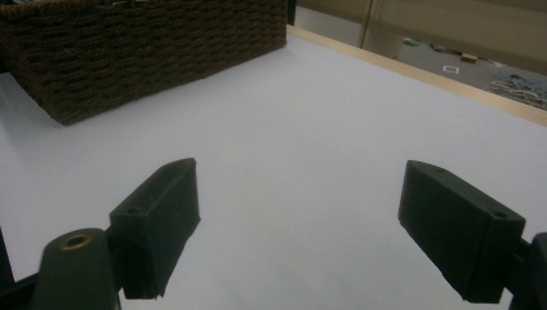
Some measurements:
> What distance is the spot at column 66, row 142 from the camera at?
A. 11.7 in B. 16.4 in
A
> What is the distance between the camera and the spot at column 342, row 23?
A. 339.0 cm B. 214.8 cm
B
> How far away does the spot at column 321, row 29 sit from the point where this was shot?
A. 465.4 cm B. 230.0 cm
B
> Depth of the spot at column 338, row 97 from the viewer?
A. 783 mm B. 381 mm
B
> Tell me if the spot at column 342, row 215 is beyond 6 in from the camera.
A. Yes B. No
A
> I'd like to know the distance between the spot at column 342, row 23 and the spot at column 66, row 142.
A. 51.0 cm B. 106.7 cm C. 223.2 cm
C
